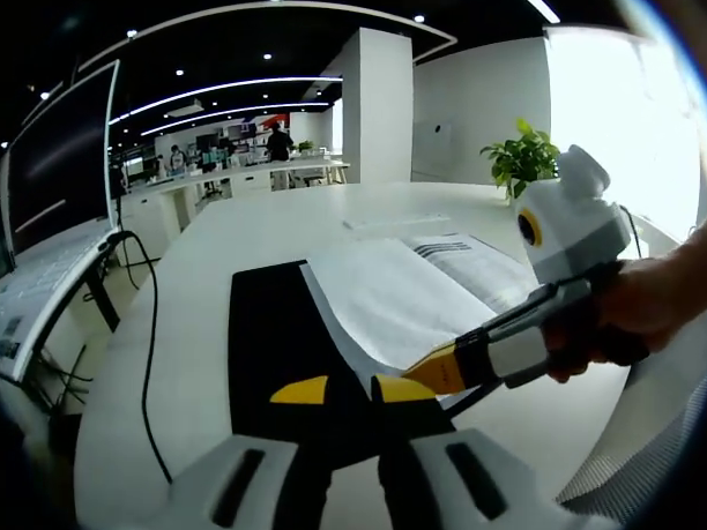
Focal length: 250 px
<question>Order the point at [272, 161] and the point at [367, 165] by distance to the camera: which is closest?</question>
<answer>point at [367, 165]</answer>
<question>Tell me the distance between the camera and the point at [363, 164]. Report lengths in feet.</question>
<answer>9</answer>
<question>Checking: how far is the point at [410, 122] from my camera right now, in feet?</question>
<answer>9</answer>
<question>Let me check the distance from the point at [410, 122] to the point at [272, 161]. Report lengths in feet.</question>
<answer>9</answer>
<question>Is the gap between the camera and the point at [397, 403] smaller than 0.2 feet? Answer yes or no.</question>
<answer>no</answer>
<question>Which one is more in the foreground, the point at [326, 96] or the point at [334, 341]?</question>
<answer>point at [334, 341]</answer>
